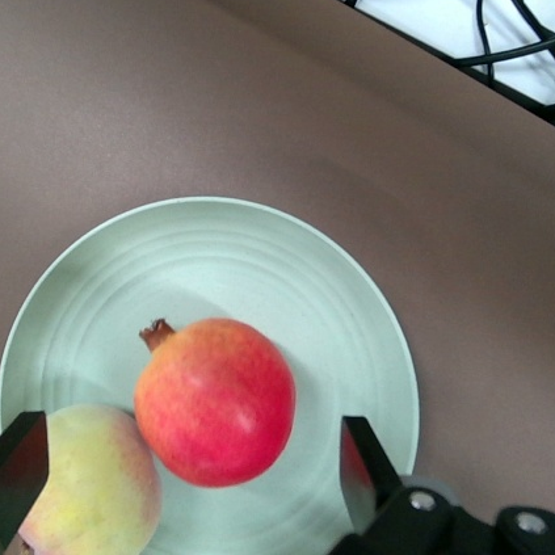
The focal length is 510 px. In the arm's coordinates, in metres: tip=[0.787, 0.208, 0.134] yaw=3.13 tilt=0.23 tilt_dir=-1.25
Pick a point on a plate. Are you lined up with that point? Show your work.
Plate: pixel (183, 260)
Spot straight below the gripper: (217, 390)
Offset right in the picture: about -0.025 m
Offset up in the picture: about 0.063 m
Picture right, in the arm's axes = (cos(yaw), sin(yaw)) = (cos(3.13), sin(3.13)) = (-1.000, 0.012)
Picture up, in the arm's axes = (-sin(yaw), cos(yaw)) = (-0.012, -1.000)
Move = offset right * picture right + offset up * picture up = -0.025 * (-1.000, 0.012) + 0.063 * (-0.012, -1.000) = (0.024, -0.063) m
Target = tip + move = (0.787, 0.208) + (0.024, -0.063) = (0.811, 0.145) m
Distance to move = sqrt(0.024^2 + (-0.063)^2) = 0.067 m
Lined up (within 0.02 m)? 0.067 >= 0.02, so no
